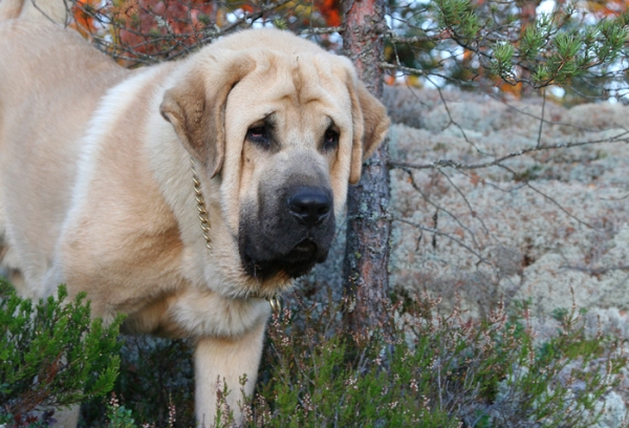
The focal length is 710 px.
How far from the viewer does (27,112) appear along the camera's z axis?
434 centimetres

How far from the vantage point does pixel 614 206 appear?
7418 mm

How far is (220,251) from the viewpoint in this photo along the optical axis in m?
3.43

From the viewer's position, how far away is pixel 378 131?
3697mm

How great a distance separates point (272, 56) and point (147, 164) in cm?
82

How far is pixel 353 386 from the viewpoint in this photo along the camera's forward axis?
10.4 ft

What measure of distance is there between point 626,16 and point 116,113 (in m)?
2.64

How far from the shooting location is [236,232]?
10.7 ft

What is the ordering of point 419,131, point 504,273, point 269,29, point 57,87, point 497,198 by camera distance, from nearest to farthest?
point 269,29
point 57,87
point 504,273
point 497,198
point 419,131

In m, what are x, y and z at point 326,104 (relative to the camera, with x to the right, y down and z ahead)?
(0.06, -0.51, 3.27)

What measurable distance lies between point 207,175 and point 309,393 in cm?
115

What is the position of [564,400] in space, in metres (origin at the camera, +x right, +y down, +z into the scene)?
(1.38, 1.03, 3.91)

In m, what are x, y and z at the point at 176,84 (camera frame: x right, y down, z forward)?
(-0.63, -0.59, 3.25)

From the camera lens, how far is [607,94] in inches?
161

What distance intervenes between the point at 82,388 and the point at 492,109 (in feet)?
33.7

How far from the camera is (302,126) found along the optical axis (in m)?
3.20

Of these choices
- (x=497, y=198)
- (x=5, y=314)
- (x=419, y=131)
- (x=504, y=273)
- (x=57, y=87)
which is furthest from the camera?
(x=419, y=131)

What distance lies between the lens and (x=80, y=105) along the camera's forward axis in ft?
13.6

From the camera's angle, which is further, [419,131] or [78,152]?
[419,131]

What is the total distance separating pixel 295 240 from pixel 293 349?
0.85 metres

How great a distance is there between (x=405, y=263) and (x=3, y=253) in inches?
133

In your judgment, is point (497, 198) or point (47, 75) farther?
point (497, 198)

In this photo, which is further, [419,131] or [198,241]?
[419,131]
